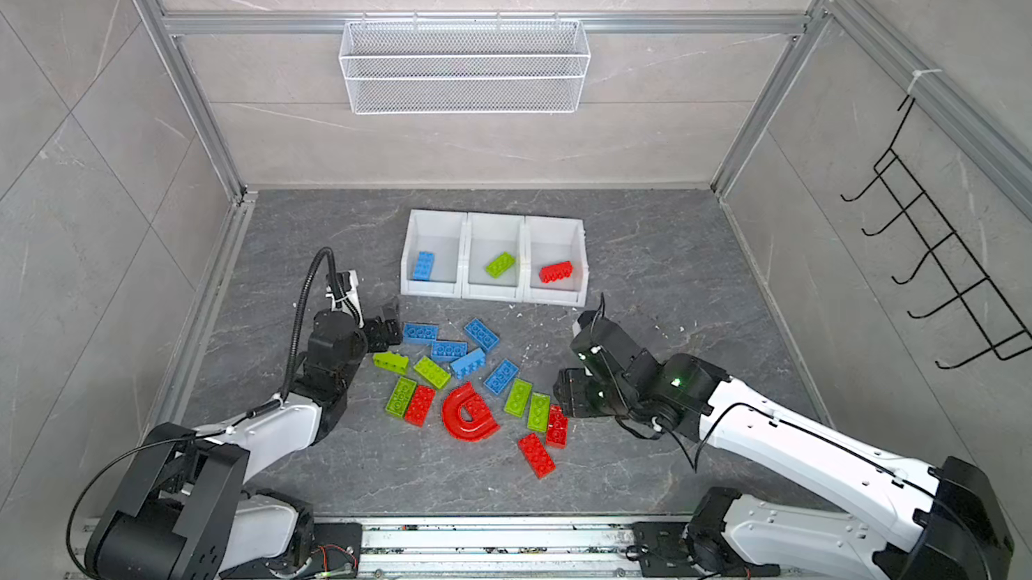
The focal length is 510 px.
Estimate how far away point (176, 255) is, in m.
1.025
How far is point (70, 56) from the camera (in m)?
0.736
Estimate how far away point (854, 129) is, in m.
0.865
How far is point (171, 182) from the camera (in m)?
1.007
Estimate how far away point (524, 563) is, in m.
0.742
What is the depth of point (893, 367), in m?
0.800
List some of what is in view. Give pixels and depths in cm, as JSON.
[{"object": "green lego brick", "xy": [498, 266], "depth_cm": 107.8}, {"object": "red lego brick", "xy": [542, 464], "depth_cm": 81.2}, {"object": "blue lego brick near bin", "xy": [423, 265], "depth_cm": 106.9}, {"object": "green lego brick centre underside", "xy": [517, 399], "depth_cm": 90.0}, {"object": "red arch lego piece", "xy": [464, 413], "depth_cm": 88.6}, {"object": "blue lego brick underside up", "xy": [498, 381], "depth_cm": 91.3}]
